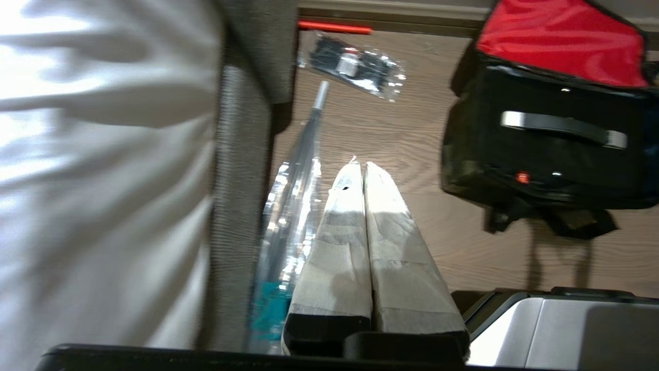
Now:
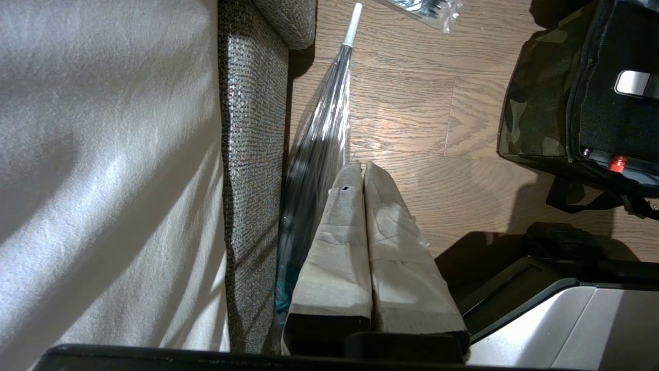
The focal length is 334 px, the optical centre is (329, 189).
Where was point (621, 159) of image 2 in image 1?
[522, 174]
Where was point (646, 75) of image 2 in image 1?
[523, 113]
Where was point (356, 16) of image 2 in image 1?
[323, 89]
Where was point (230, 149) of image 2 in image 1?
[222, 131]
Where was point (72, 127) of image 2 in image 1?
[151, 40]
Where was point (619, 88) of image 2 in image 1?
[505, 122]
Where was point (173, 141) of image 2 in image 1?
[190, 87]
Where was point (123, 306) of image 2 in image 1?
[153, 145]
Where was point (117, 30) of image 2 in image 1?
[175, 16]
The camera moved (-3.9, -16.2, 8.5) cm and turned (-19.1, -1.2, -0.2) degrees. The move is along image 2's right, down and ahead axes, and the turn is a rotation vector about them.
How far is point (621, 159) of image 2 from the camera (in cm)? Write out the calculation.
Same point in image 1: (522, 174)
Lens distortion: small
With the camera's turn undone = (522, 174) rotated by (19.1, 1.2, 0.2) degrees = (547, 56)
Shift in y = 56 - 159 = -103 px
Pixels from centre = 56 - 189 = -133 px
Depth = (focal length * move down - pixels from centre * move ahead) / shift = (334 * (-16.2) - (-133) * 8.5) / (-103) = (-5410.8 - (-1130.5)) / (-103) = -4280.3 / (-103) = 41.6 cm
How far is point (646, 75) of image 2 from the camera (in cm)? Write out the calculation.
Same point in image 1: (523, 113)
Lens distortion: small
With the camera's turn undone = (523, 113) rotated by (19.1, 1.2, 0.2) degrees = (563, -20)
Shift in y = -20 - 75 = -95 px
Pixels from centre = -20 - 189 = -209 px
Depth = (focal length * move down - pixels from centre * move ahead) / shift = (334 * (-16.2) - (-209) * 8.5) / (-95) = (-5410.8 - (-1776.5)) / (-95) = -3634.3 / (-95) = 38.3 cm
